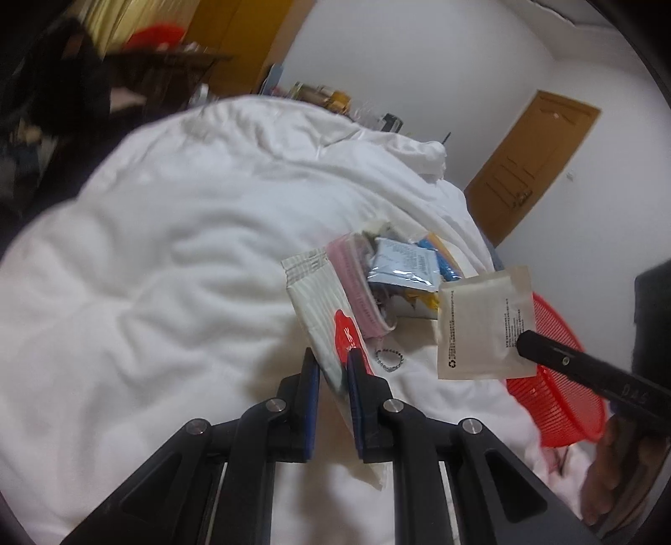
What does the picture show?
Black gripper jaws are at a long packet above a rumpled white cover, with a small pile of items and a red basket nearby.
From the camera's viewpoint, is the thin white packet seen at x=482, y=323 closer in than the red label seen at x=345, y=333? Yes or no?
no
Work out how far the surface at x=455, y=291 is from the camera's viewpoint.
about 0.180 m
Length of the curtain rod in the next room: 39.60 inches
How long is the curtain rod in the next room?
The curtain rod in the next room is 39.60 inches long.
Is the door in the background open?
No, the door is closed.
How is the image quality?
Slightly soft, with dark corners
